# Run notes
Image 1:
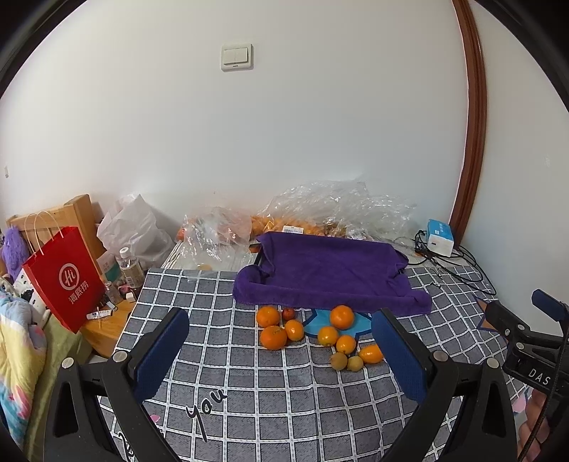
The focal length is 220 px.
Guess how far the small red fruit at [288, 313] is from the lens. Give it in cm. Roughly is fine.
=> About 36 centimetres
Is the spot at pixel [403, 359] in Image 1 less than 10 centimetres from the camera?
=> Yes
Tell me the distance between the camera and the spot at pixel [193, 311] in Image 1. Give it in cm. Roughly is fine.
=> About 37 centimetres
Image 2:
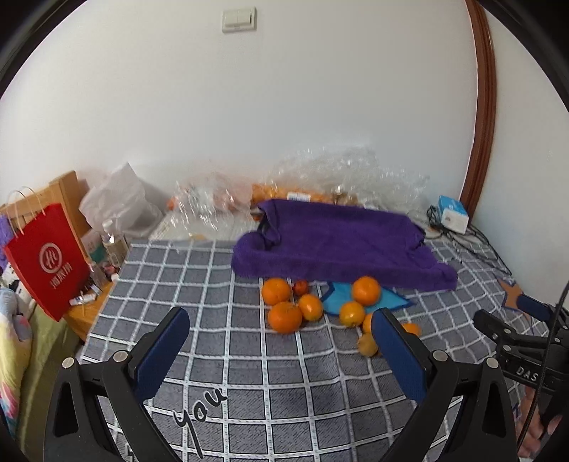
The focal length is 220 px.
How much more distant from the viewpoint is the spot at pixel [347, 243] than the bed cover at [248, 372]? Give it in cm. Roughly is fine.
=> About 20 centimetres
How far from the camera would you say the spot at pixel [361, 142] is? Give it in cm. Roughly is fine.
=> About 53 centimetres
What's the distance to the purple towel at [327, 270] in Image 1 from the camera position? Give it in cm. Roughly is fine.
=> About 48 centimetres
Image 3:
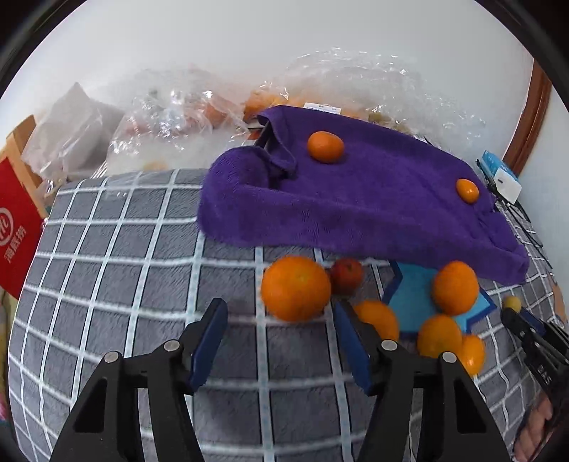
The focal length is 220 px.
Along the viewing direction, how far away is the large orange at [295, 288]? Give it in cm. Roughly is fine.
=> About 11 centimetres
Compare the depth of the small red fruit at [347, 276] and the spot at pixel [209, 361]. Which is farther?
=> The small red fruit at [347, 276]
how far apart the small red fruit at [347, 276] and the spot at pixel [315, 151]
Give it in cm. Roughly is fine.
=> About 14 centimetres
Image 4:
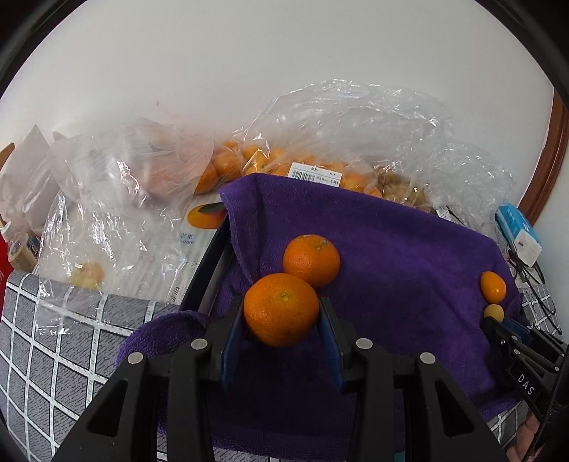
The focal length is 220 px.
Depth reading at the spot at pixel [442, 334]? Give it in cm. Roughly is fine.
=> About 13 centimetres
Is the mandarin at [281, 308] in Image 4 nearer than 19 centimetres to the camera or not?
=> Yes
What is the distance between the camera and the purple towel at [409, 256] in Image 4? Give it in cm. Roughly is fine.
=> About 19 centimetres
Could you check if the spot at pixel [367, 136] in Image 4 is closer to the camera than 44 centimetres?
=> Yes
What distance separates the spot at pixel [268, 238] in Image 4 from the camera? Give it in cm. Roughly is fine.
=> About 19 centimetres
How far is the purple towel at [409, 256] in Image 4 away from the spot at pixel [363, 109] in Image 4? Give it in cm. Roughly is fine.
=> About 19 centimetres
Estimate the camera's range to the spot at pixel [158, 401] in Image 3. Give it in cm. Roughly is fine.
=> About 4 centimetres
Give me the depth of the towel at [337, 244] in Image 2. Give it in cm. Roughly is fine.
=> About 40 centimetres
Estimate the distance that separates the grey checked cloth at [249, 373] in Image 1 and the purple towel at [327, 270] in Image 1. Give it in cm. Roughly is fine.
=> About 29 centimetres
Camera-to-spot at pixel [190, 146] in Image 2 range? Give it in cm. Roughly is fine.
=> About 53 centimetres
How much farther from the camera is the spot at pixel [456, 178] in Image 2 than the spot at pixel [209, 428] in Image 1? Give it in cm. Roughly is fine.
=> 36 centimetres
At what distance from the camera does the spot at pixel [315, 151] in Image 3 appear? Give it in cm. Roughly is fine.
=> About 21 centimetres
